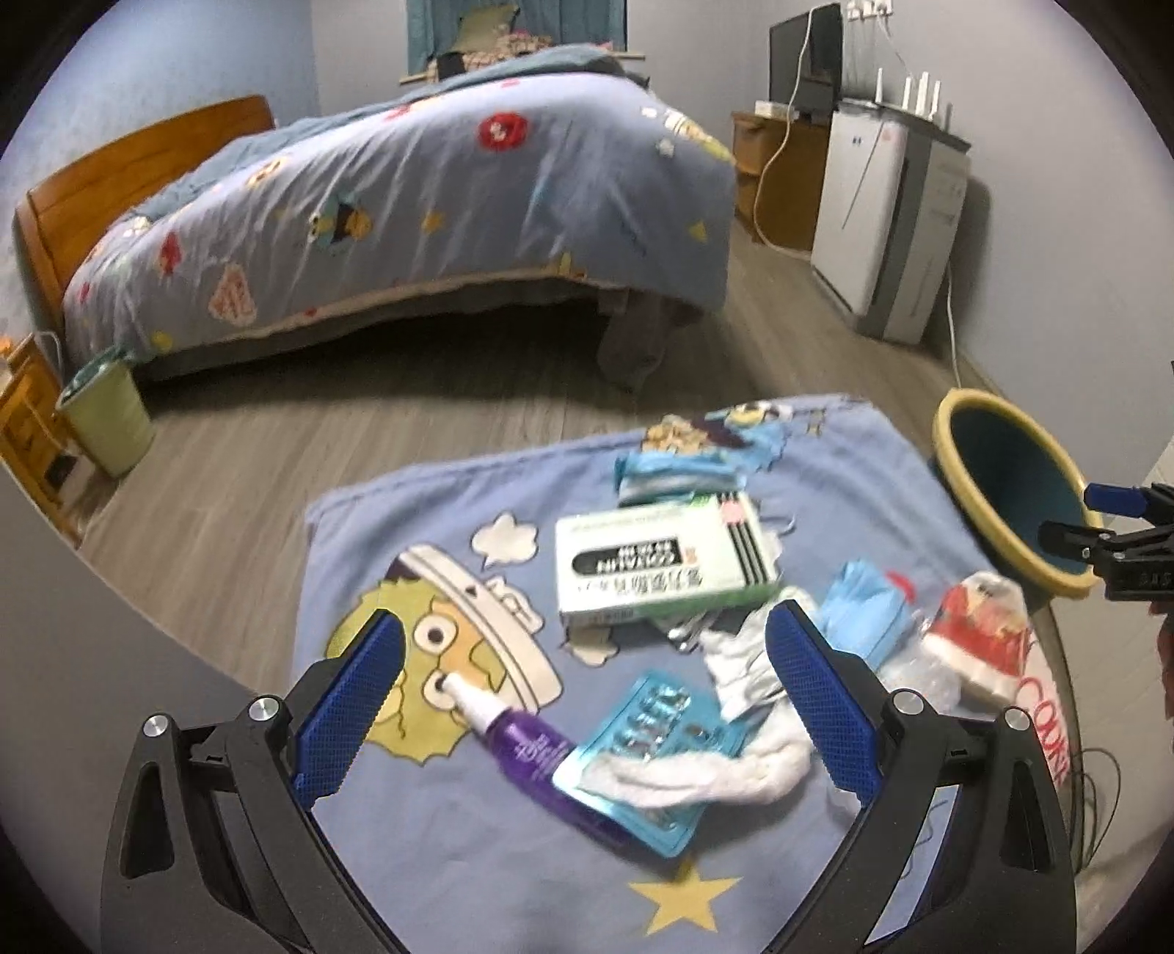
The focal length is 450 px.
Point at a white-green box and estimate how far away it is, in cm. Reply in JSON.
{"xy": [660, 569], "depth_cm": 25.5}
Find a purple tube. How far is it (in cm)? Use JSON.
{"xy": [513, 734], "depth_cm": 19.7}
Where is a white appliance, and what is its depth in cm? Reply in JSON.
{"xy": [888, 219], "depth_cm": 72.7}
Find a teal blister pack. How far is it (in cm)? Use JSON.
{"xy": [646, 748], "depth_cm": 19.0}
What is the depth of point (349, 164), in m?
0.552
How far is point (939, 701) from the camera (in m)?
0.194
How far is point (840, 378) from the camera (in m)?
0.824
